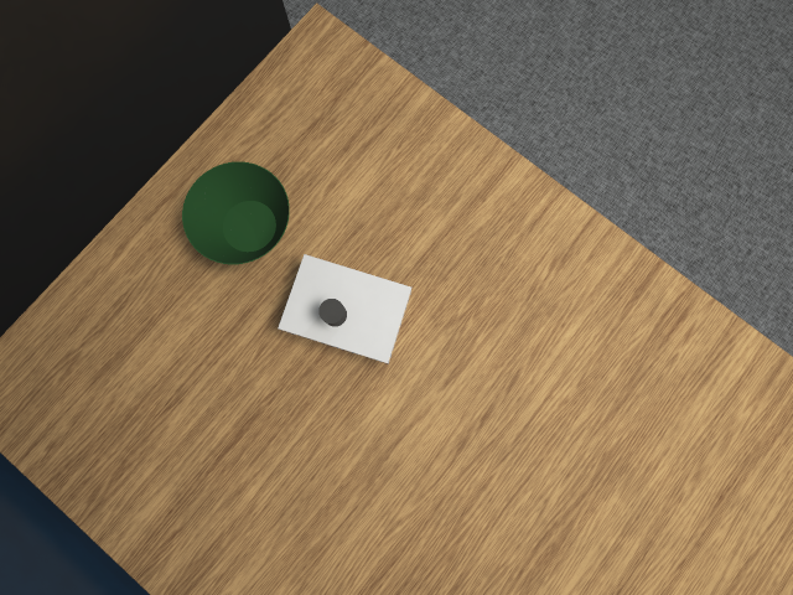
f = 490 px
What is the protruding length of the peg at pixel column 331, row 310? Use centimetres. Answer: 4.2
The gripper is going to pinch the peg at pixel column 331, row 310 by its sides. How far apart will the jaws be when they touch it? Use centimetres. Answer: 3.4
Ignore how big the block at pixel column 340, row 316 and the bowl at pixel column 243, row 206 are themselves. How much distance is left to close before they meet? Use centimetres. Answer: 3.9
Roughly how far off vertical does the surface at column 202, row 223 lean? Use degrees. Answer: 28
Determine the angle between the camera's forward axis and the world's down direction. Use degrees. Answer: 9
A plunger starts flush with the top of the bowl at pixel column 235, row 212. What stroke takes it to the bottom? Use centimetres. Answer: 6.7
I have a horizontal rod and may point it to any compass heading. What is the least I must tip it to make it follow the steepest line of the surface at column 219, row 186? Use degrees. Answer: 62
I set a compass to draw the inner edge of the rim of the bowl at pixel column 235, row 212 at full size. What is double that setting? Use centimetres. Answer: 15.4
